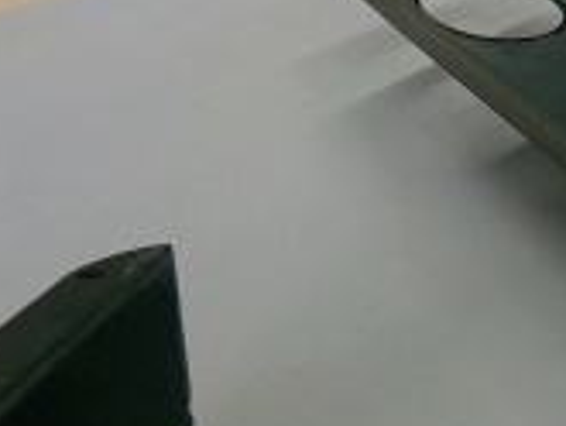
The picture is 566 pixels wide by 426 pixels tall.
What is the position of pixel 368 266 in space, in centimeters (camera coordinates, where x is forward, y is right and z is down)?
(22.2, 2.6, 1.6)

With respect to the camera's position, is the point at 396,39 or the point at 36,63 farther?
the point at 36,63

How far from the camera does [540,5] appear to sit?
304 millimetres

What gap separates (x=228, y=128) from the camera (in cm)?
28.4

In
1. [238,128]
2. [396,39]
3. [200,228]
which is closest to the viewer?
[200,228]

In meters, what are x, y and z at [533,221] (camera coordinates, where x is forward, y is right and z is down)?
(0.219, 0.077, 0.003)

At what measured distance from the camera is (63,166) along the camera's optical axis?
286mm

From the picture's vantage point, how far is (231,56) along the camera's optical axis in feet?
1.046

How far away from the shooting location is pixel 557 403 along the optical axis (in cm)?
17.5

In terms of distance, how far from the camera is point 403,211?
23.5cm

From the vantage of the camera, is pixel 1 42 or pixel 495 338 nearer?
pixel 495 338

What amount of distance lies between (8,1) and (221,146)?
0.212 meters

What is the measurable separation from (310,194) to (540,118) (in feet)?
0.275

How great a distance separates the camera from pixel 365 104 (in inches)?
10.91

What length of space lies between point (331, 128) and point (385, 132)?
0.067ft

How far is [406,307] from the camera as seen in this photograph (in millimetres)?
207

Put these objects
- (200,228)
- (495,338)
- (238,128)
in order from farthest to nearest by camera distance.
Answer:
(238,128), (200,228), (495,338)

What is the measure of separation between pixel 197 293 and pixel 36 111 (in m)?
0.128

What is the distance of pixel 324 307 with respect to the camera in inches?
8.43

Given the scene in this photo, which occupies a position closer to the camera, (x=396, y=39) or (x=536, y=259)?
(x=536, y=259)

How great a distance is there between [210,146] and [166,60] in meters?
0.065

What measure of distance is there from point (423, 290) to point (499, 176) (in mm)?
52

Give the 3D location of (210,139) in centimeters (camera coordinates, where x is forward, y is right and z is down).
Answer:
(28.1, -2.4, -2.6)
